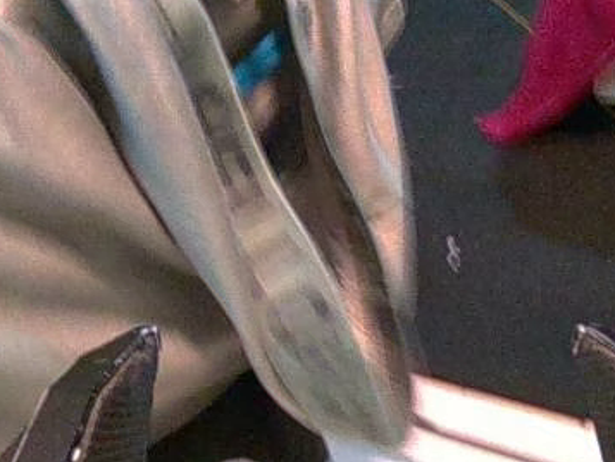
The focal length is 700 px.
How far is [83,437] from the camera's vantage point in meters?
0.078

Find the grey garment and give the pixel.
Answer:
(33, 226)

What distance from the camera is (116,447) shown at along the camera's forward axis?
0.084 meters

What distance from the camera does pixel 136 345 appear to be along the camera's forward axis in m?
0.101

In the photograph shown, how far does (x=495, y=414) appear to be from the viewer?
917 mm

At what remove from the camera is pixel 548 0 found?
1160 mm

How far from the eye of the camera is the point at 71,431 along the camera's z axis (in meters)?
0.079

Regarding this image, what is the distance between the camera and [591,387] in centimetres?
10.9

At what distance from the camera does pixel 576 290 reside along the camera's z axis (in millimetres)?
1024
